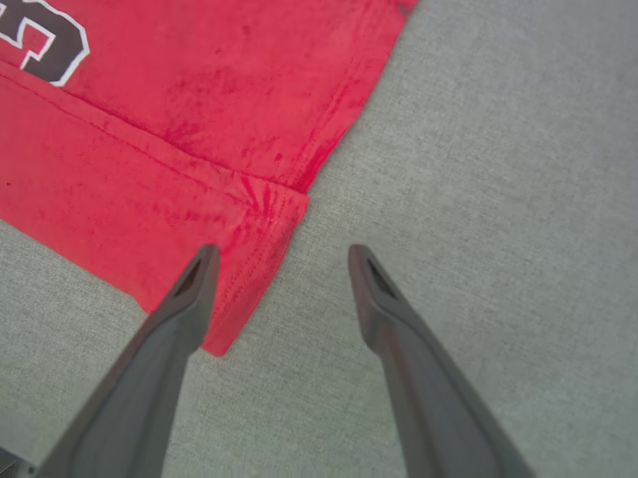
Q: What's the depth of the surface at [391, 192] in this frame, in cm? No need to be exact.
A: 18
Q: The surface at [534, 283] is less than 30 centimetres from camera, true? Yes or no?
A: yes
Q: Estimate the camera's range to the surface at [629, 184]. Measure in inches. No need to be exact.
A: 8
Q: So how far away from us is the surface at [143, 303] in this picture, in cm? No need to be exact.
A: 16
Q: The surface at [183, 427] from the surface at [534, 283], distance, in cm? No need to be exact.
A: 20
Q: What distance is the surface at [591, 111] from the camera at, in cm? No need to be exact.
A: 20
